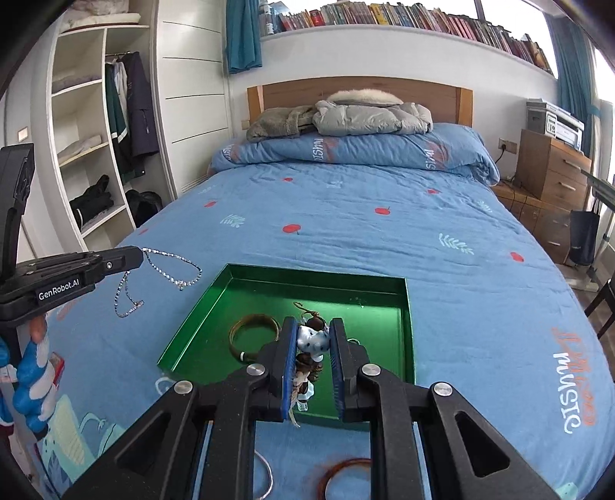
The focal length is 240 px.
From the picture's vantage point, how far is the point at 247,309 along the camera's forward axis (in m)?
0.347

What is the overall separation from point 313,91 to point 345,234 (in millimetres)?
1322

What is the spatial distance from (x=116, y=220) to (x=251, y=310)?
1326mm

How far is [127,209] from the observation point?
0.979 m

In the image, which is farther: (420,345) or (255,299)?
(255,299)

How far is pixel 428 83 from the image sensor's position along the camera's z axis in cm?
104.3

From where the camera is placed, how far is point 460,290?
1.158 feet

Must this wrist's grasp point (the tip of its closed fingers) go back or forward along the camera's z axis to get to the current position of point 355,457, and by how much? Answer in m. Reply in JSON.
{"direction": "forward", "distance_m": 0.042}

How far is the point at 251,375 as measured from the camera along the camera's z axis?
2.75 inches

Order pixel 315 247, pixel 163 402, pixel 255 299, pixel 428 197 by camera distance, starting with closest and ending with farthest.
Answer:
1. pixel 163 402
2. pixel 255 299
3. pixel 315 247
4. pixel 428 197

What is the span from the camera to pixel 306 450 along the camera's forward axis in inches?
7.13

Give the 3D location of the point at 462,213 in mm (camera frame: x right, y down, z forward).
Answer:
(454, -149, 609)

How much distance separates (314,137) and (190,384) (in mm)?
1197

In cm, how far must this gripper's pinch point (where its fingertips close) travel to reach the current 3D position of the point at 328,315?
20.6

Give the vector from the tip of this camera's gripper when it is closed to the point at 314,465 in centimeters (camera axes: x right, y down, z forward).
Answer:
(0.0, 16.0, 3.7)

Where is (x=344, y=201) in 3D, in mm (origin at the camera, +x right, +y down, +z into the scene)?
(94, -181, 683)

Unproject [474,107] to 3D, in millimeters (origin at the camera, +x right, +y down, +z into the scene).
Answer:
(1083, -1040, 1048)

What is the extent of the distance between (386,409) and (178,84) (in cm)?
170.4

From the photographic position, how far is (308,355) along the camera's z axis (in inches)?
4.16

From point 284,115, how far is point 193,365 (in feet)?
3.978

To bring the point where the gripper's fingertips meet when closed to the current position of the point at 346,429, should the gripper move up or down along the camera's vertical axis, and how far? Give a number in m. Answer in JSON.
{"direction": "down", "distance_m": 0.133}

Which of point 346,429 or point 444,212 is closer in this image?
point 346,429

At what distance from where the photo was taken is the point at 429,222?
1.830 ft

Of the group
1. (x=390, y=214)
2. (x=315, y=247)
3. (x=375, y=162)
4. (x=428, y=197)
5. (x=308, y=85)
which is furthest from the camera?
(x=308, y=85)

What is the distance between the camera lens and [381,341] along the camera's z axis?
288 mm

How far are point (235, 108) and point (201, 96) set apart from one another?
0.358 meters

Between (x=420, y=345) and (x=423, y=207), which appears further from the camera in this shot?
(x=423, y=207)
